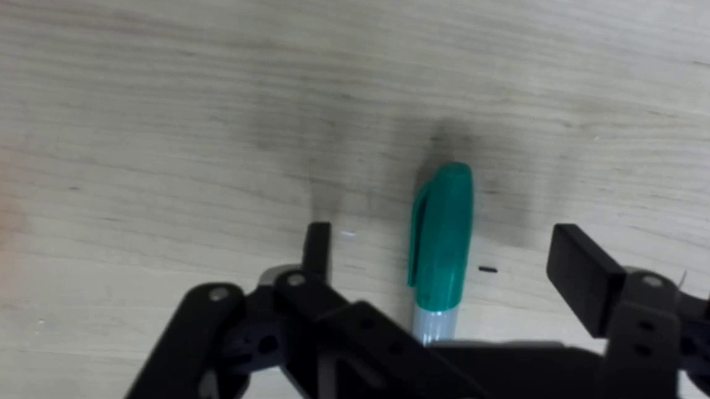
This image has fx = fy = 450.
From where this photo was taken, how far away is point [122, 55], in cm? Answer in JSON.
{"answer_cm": 14.2}
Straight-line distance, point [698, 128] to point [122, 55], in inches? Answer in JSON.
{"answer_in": 8.0}
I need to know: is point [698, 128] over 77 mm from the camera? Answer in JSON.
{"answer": true}
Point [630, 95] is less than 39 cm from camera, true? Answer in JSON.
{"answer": true}
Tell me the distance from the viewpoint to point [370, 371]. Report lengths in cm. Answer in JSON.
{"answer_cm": 8.2}
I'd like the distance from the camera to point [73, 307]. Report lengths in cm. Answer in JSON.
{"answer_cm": 17.1}
